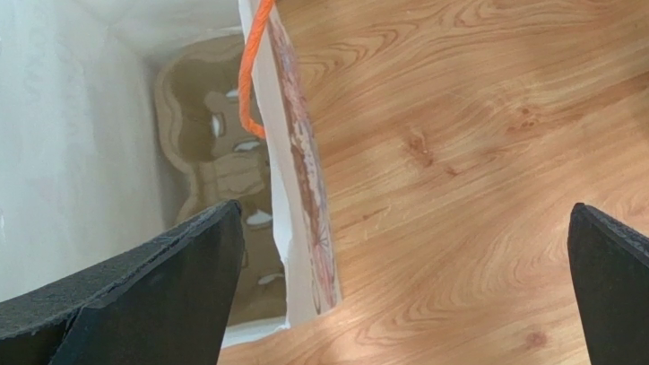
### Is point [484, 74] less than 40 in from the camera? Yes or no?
yes

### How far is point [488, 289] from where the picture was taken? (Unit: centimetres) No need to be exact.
44 cm

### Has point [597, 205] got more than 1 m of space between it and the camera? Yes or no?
no

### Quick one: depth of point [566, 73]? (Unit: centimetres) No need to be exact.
45 cm

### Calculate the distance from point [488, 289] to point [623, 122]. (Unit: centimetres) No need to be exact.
17 cm

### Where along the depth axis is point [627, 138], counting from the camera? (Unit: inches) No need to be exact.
17 in

